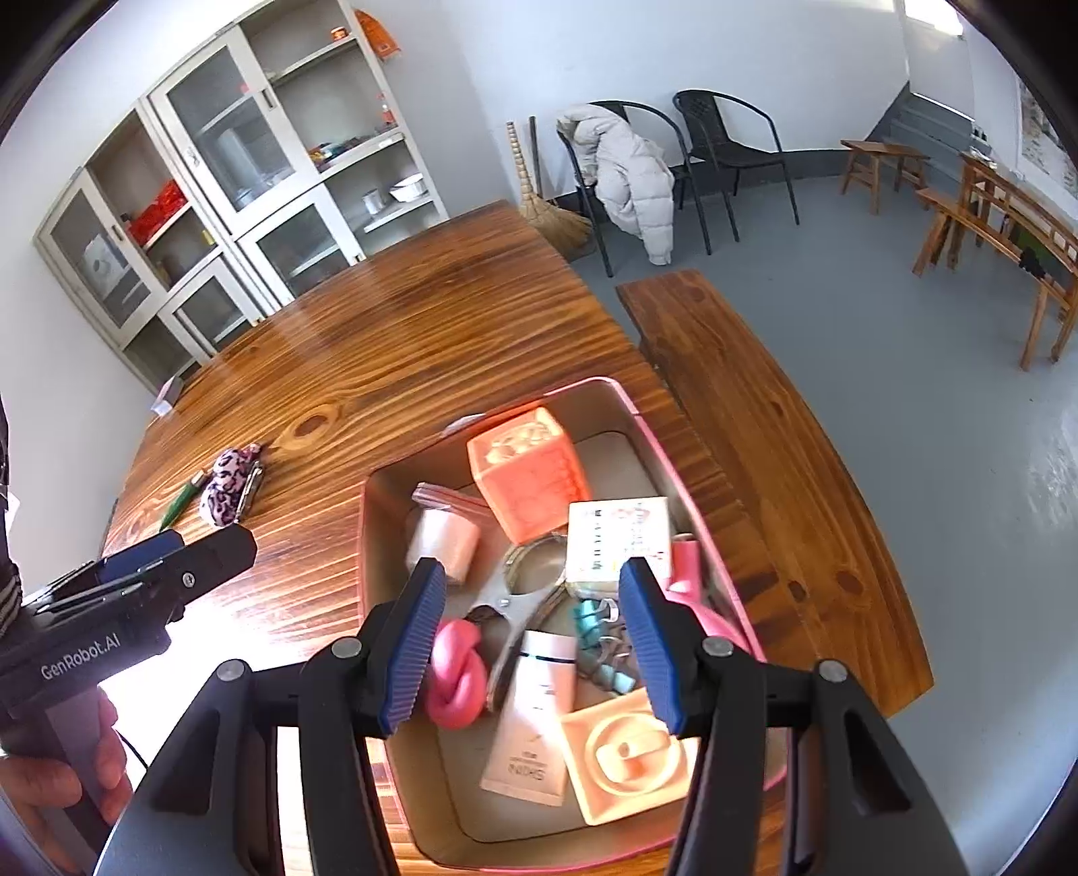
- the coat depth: 1.321 m
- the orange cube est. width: 0.056 m
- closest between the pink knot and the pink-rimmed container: the pink knot
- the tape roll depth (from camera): 0.237 m
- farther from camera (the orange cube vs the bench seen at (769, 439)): the bench
